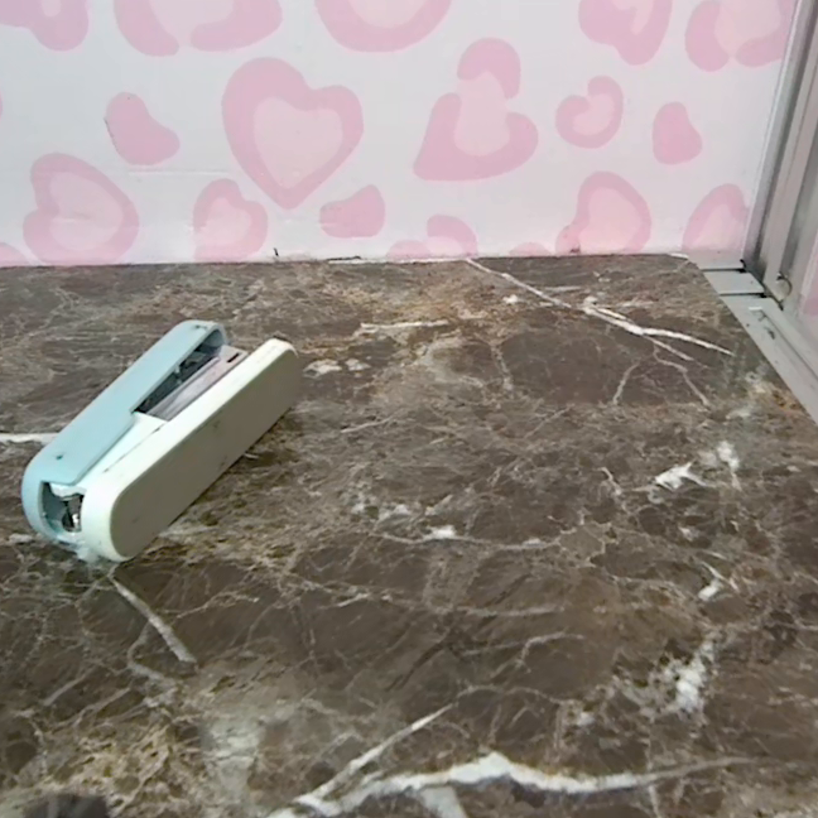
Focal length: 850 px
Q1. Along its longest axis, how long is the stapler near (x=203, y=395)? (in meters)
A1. ~0.094 meters.

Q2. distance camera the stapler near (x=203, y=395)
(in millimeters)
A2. ~307 millimeters.

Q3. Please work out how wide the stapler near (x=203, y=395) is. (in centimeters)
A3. ~5.0 centimeters.

